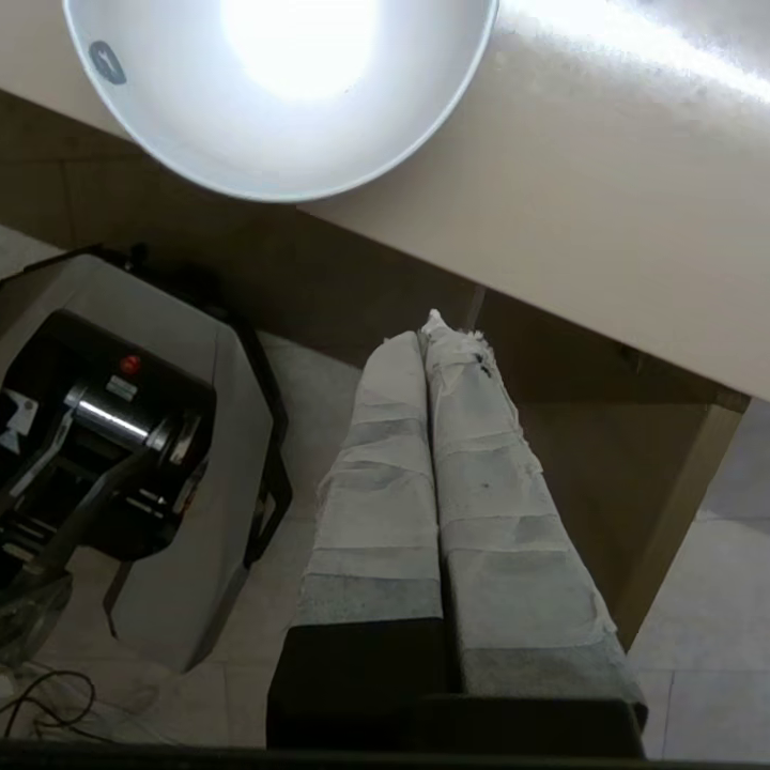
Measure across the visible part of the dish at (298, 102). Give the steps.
Actual size ≈ 9.5 cm
Edge pixels: (103, 102), (457, 102)
Size in the image = 457 - 103 = 354 px
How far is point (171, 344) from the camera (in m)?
1.009
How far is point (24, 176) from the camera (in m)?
1.223
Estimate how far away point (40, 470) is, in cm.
100.2
